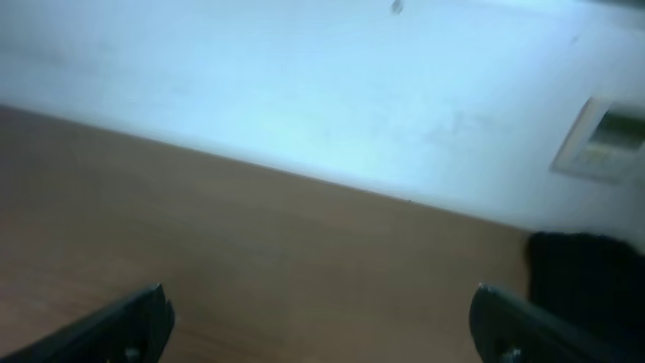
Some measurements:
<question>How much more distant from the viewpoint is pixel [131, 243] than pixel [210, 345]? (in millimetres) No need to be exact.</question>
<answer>I'd say 98 millimetres.</answer>
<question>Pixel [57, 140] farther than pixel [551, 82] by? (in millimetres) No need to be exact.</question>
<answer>Something like 83 millimetres.</answer>
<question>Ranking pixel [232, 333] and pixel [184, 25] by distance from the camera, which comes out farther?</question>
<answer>Pixel [184, 25] is the farther one.</answer>
